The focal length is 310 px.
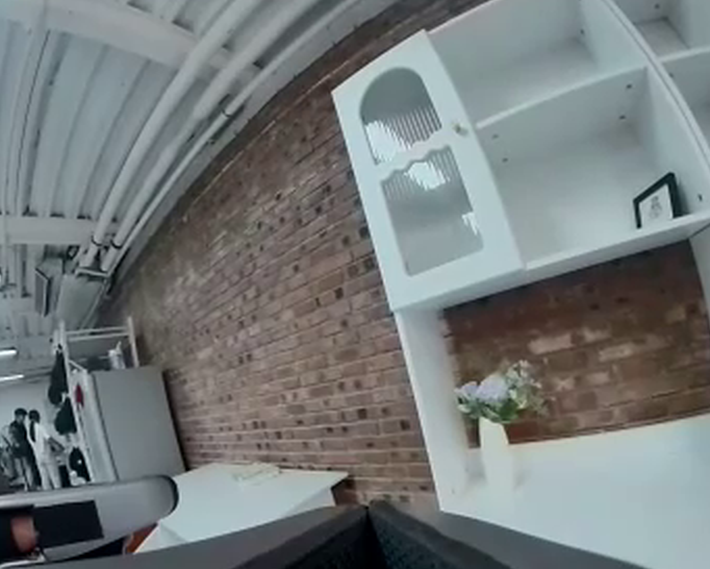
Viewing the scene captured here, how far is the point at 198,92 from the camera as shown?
5.241ft

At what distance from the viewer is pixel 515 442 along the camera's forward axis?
77.2 centimetres

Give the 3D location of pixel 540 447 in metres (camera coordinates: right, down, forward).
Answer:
(0.489, 0.413, 0.671)

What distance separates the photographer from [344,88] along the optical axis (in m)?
0.820

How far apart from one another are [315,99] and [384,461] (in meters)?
1.525

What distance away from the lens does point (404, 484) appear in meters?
0.968

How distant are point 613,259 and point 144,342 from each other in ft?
9.780

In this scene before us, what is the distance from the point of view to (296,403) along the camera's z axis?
1289 mm

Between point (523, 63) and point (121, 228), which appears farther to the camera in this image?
point (121, 228)

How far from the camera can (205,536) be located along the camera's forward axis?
0.729 meters

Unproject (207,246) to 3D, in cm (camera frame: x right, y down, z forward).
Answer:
(-84.7, -23.1, 175.0)

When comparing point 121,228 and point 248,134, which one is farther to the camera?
point 121,228

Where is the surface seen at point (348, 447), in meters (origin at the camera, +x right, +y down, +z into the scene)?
(-0.030, 0.631, 1.119)

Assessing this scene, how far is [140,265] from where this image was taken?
2419mm

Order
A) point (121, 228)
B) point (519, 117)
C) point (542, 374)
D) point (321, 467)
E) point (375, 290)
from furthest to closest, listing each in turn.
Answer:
1. point (121, 228)
2. point (321, 467)
3. point (375, 290)
4. point (542, 374)
5. point (519, 117)

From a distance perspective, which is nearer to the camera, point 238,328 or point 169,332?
point 238,328

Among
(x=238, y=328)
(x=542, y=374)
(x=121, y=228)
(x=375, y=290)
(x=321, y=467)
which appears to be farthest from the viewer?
(x=121, y=228)

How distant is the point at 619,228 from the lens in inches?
24.64

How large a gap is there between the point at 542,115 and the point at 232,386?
1705 millimetres

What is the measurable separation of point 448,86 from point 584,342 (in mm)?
714

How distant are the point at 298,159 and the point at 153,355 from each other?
1932 mm

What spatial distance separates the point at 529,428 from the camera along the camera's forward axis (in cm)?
75.7

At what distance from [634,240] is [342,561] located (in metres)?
0.656
